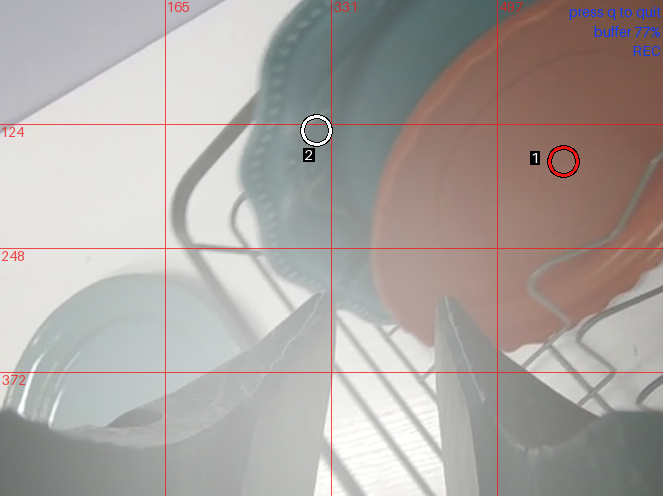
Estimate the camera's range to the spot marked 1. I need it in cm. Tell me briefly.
The camera is separated from the spot marked 1 by 24.3 cm.
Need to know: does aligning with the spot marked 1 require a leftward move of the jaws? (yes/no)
no
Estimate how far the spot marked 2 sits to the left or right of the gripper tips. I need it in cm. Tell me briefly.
Measured sideways from the fingers, the position of the spot marked 2 is 2.4 cm left.
